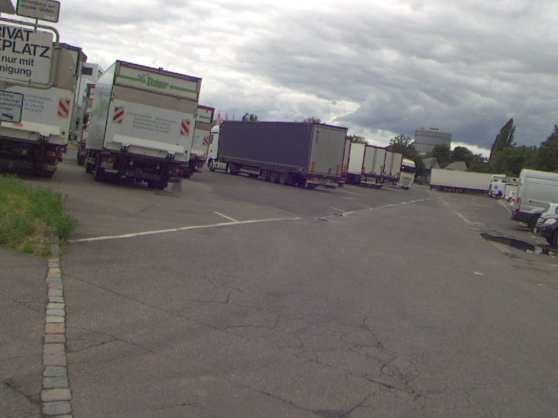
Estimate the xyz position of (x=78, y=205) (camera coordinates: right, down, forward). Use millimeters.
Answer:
(-3855, -76, 12023)

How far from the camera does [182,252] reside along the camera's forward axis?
8.62 metres

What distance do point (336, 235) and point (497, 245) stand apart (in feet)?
25.6

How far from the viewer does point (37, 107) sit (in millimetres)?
16187

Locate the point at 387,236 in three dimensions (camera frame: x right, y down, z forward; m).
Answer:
(2.84, 0.68, 16.11)

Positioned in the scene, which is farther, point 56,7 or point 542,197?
point 542,197

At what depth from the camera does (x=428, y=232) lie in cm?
2013

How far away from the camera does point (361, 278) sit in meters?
8.40

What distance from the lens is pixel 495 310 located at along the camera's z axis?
25.2 feet

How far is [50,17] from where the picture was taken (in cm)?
931

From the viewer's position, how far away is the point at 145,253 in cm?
812

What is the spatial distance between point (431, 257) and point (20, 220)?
7726 millimetres

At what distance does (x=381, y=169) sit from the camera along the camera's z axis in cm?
6009

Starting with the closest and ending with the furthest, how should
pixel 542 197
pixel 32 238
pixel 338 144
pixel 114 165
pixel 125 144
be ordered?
pixel 32 238
pixel 125 144
pixel 114 165
pixel 542 197
pixel 338 144

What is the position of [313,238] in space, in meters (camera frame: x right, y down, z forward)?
(0.69, 0.57, 12.46)

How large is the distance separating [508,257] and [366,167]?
44.2 metres

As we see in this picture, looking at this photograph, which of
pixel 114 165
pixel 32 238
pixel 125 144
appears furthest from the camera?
pixel 114 165

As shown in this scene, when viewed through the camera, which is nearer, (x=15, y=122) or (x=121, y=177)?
(x=15, y=122)

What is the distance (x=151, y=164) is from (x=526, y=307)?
523 inches

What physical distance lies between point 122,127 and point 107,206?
20.0ft

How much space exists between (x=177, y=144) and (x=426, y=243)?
800 centimetres

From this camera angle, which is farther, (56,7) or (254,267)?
(56,7)

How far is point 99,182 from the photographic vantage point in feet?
64.4
